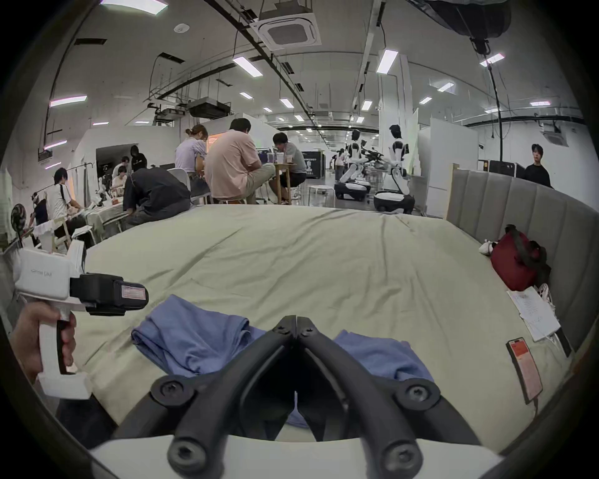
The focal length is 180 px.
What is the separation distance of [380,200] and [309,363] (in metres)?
2.975

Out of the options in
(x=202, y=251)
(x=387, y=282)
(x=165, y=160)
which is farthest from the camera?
(x=165, y=160)

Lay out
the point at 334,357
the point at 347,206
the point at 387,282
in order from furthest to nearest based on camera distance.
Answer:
the point at 347,206 > the point at 387,282 > the point at 334,357

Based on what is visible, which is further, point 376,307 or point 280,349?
point 376,307

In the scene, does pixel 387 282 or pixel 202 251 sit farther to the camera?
pixel 202 251

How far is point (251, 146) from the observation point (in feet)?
4.497

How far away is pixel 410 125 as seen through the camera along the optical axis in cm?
269.6

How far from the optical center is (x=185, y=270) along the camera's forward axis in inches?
15.94

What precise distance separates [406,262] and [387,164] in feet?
8.754

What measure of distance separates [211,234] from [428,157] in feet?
10.778

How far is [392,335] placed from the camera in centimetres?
24.6

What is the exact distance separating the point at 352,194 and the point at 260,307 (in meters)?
3.529

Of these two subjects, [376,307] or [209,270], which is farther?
[209,270]

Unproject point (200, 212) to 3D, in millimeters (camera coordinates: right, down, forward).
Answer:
(-607, -167, 978)

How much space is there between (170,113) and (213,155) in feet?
20.194

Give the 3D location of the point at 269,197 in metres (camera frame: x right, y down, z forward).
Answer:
(-0.502, -0.711, 2.874)

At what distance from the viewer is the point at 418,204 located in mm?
2760

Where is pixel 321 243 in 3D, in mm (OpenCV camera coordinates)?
(69, 12, 565)

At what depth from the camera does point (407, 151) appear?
2278mm

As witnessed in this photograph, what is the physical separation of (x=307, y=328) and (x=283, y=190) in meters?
2.549

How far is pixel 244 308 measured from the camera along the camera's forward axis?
307mm

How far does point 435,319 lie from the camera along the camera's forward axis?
0.848ft

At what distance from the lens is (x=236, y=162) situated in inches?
52.93
